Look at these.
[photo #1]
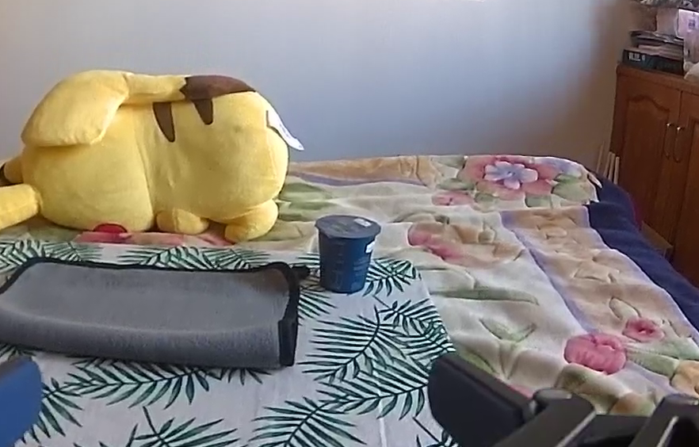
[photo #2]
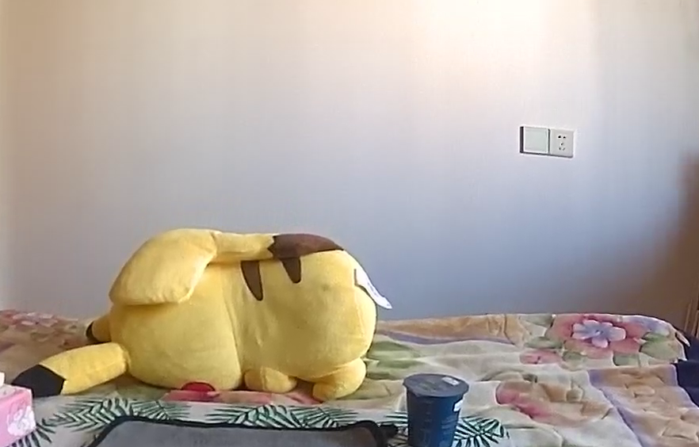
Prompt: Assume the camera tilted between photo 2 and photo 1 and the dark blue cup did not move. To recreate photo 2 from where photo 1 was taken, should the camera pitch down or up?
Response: up

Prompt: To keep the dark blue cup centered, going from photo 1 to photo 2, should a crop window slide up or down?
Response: down

